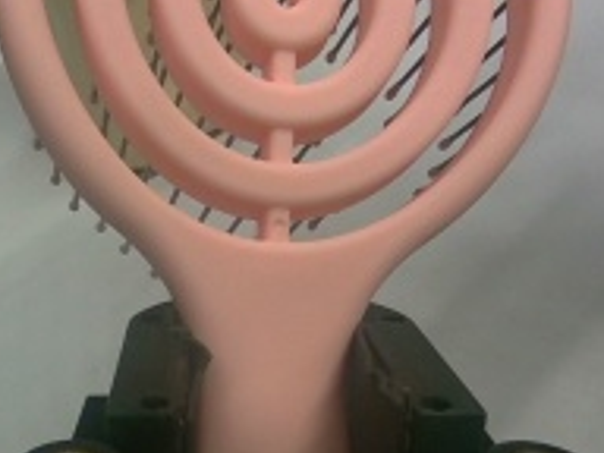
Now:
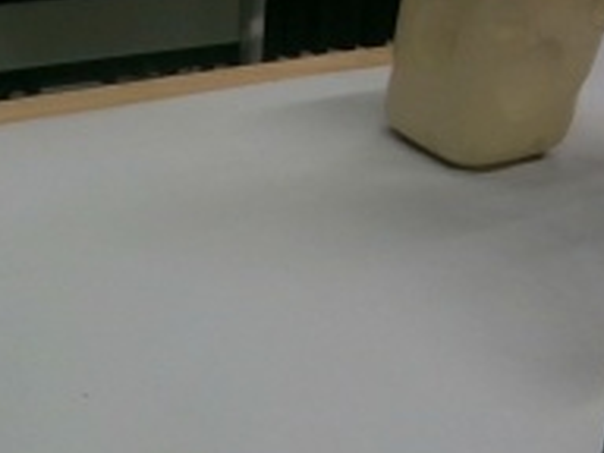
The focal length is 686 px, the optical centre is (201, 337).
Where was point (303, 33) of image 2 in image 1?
out of view
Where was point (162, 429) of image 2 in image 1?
out of view
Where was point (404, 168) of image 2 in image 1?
[61, 194]
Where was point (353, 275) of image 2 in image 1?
out of view
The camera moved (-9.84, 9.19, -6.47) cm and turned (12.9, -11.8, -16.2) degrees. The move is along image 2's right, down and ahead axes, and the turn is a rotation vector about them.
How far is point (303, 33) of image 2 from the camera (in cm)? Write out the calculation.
Match in image 1: out of view, so can't triangulate
Depth ≈ 199.3 cm
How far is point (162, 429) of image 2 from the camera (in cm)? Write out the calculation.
Match in image 1: out of view, so can't triangulate
Depth ≈ 21.7 cm
